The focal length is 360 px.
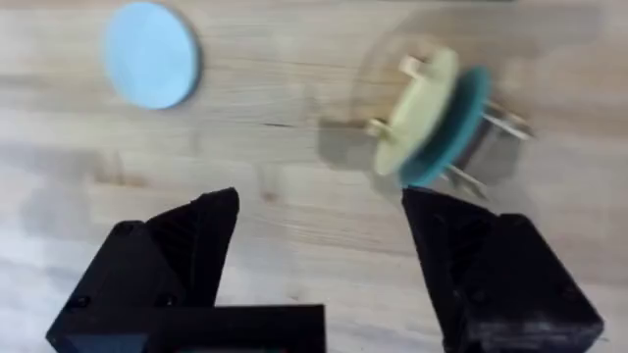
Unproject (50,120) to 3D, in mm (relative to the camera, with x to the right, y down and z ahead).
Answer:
(-343, -66, 460)

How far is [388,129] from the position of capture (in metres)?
0.350

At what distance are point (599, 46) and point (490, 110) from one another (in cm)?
10.2

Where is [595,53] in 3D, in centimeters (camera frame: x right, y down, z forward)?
(24.1, -10.3, 31.2)

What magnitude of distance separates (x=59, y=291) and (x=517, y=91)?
25.75 inches

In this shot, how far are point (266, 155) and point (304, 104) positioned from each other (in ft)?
0.239

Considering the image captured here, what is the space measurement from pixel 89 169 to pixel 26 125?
0.346ft

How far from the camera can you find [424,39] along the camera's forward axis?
340 millimetres

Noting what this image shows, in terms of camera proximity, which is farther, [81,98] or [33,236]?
[33,236]

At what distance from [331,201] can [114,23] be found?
0.313 meters

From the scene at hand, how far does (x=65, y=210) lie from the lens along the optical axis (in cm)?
49.1

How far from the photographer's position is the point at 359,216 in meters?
0.395

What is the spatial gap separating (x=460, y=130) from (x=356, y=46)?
0.157 meters

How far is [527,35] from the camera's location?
321 mm

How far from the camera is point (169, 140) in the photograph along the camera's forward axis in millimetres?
428

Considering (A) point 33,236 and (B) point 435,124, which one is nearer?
(B) point 435,124

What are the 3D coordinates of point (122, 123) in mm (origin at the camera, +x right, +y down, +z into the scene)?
(-238, -59, 437)

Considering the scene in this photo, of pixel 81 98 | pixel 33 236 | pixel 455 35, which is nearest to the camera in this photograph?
pixel 455 35

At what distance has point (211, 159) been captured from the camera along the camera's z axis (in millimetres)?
421

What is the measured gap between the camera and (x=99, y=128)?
44.6cm

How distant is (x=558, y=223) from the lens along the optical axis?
0.349 metres

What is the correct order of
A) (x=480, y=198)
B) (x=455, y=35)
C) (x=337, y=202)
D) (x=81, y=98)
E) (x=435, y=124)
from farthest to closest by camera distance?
(x=81, y=98) → (x=337, y=202) → (x=480, y=198) → (x=455, y=35) → (x=435, y=124)

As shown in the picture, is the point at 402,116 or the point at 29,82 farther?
the point at 29,82
